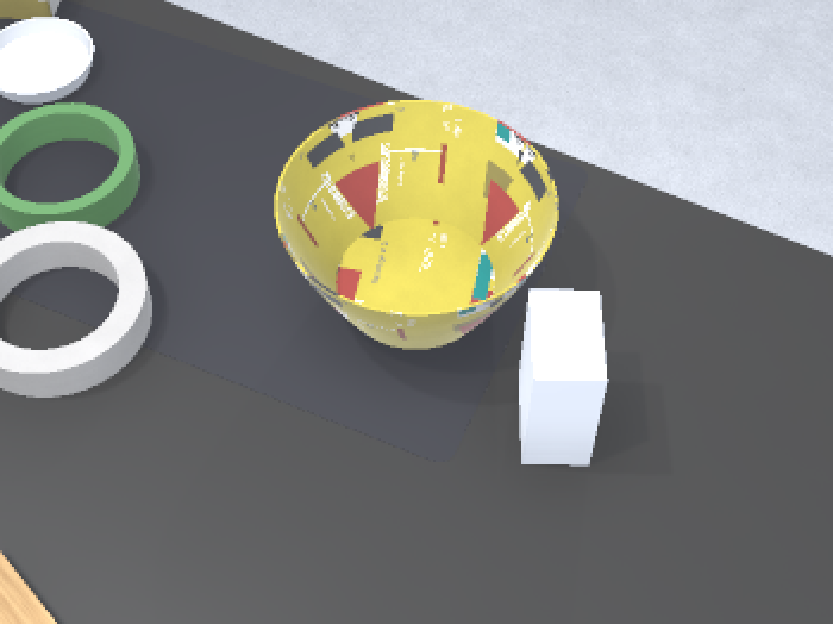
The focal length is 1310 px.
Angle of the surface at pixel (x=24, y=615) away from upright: 90 deg
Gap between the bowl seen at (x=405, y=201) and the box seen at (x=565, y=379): 0.8 centimeters
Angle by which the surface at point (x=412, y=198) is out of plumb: 25 deg
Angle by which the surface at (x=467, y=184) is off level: 66 deg
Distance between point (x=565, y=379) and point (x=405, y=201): 19.5 centimeters
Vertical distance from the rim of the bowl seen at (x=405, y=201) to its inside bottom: 7.0 centimeters
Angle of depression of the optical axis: 54 deg
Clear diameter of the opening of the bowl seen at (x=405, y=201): 15.0 centimeters
